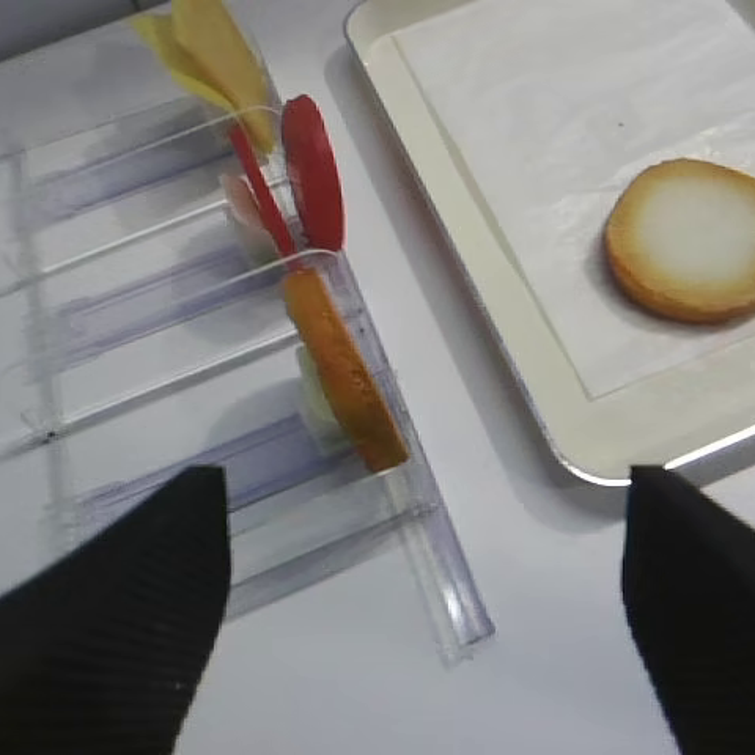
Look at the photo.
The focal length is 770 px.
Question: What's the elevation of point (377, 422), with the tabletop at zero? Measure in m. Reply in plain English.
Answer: It's 0.075 m up.

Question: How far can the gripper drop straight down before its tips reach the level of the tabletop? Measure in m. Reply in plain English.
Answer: The tips are 0.238 m up.

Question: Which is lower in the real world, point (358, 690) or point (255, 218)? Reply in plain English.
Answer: It's point (358, 690).

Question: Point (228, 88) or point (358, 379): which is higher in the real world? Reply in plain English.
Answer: It's point (358, 379).

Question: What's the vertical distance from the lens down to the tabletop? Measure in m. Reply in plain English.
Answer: It's 0.357 m up.

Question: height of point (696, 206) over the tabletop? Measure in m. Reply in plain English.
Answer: Its height is 0.020 m.

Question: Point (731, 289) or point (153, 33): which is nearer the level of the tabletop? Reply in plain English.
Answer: It's point (731, 289).

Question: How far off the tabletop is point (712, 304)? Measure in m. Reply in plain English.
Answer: It's 0.019 m up.

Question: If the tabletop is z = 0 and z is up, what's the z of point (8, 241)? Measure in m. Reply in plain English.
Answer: Its height is 0.000 m.

